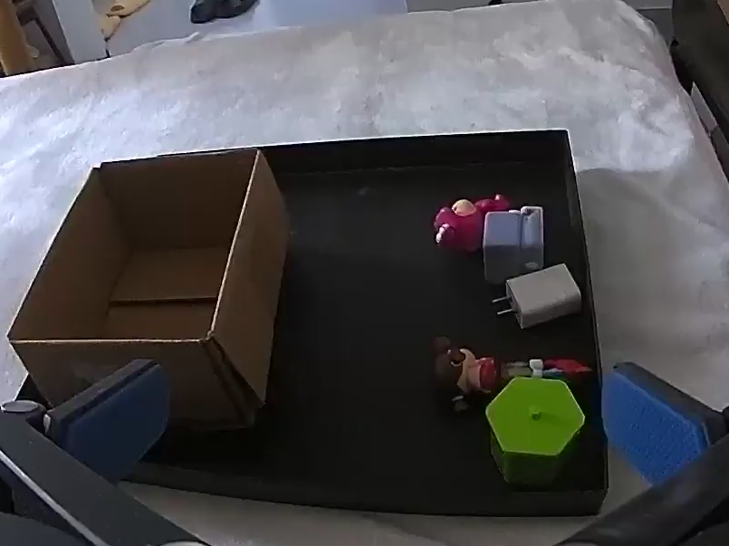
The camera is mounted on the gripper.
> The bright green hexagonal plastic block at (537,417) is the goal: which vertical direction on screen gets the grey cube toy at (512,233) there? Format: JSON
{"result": "down"}
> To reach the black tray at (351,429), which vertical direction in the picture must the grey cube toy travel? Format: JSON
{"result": "down"}
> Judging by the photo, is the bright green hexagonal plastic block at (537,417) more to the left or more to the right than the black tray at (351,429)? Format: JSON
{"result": "right"}
